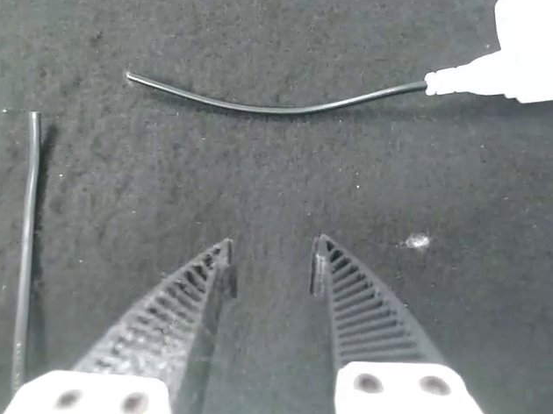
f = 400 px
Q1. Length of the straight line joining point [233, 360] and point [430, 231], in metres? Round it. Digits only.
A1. 0.09

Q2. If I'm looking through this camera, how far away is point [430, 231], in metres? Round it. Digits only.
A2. 0.16

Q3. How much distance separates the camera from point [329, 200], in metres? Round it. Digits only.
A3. 0.16

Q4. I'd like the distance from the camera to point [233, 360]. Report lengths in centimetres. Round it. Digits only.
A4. 16

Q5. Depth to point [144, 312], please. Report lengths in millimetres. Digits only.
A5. 96

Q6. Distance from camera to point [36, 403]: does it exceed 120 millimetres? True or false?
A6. False

